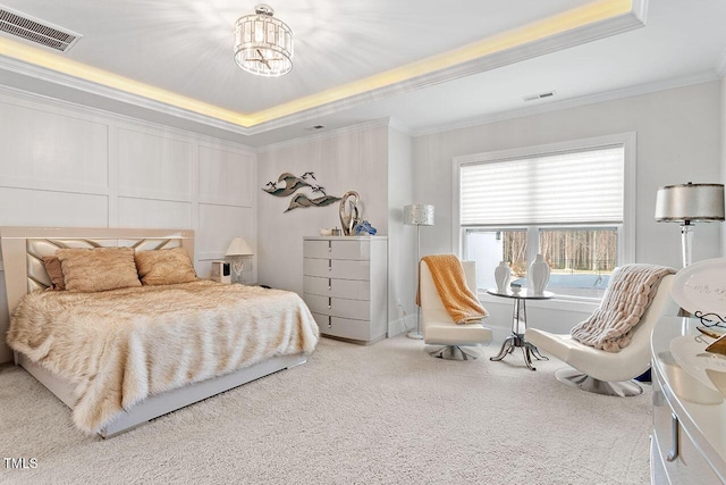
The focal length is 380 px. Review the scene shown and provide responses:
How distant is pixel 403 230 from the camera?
15.6ft

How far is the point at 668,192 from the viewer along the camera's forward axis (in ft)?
9.09

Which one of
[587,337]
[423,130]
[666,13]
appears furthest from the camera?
[423,130]

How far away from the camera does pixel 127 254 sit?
3971mm

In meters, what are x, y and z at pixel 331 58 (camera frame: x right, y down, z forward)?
(-0.27, -1.60, 3.33)

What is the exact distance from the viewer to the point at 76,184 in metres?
3.94

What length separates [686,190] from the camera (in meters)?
2.68

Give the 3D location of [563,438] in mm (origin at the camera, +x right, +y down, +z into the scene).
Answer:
(1159, 1136, 2213)

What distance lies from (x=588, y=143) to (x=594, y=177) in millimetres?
341

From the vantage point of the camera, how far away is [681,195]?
2695mm

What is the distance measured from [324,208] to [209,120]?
1.73 m

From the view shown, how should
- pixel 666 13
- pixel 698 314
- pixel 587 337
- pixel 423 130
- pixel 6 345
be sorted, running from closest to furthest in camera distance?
pixel 698 314, pixel 666 13, pixel 587 337, pixel 6 345, pixel 423 130

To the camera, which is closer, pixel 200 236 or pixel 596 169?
pixel 596 169

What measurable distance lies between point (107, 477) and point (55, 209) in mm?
3028

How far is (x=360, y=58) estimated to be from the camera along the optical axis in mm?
3334

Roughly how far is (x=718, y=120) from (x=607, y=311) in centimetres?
188

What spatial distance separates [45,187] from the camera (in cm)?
374

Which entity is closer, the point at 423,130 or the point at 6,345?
the point at 6,345

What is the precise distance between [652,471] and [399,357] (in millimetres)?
2806

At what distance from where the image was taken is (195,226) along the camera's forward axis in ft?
16.4

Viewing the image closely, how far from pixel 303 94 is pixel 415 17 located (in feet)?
5.90

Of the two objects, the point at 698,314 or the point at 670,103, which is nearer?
the point at 698,314

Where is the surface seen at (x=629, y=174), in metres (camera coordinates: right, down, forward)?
(2.48, -0.63, 3.56)
